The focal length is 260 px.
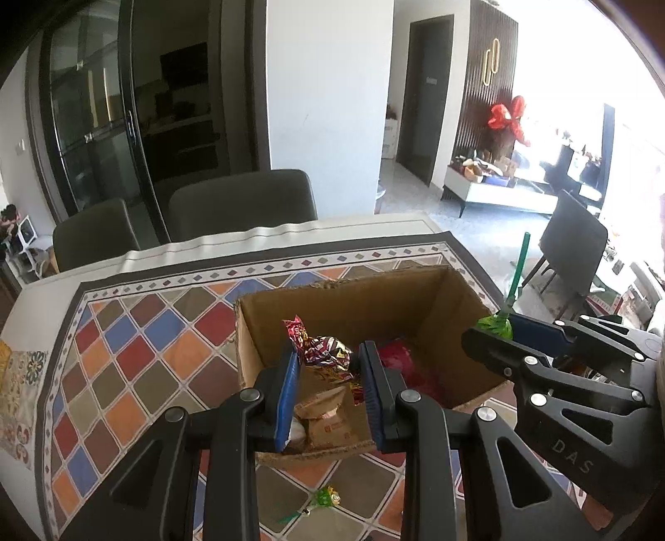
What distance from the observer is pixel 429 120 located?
2.460 metres

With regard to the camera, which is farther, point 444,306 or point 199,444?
point 444,306

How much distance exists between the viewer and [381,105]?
1.049 meters

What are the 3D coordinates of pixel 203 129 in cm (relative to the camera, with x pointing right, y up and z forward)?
(-146.3, 178.3, 232.0)

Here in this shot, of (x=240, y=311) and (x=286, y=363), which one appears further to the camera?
(x=240, y=311)

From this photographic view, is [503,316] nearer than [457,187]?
Yes

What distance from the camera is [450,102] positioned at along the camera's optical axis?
181.7cm

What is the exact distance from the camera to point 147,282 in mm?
441

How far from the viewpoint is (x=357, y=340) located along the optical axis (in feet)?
1.055

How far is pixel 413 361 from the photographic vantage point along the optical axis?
0.333m

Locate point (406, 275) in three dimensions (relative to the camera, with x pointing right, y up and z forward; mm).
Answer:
(79, 8, 256)

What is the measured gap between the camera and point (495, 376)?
0.681ft

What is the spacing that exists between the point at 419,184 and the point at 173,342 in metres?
2.905

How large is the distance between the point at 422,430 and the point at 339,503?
0.250m

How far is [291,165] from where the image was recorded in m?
1.193

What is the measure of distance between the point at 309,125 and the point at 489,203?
75.22 inches

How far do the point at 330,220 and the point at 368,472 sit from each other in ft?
1.735
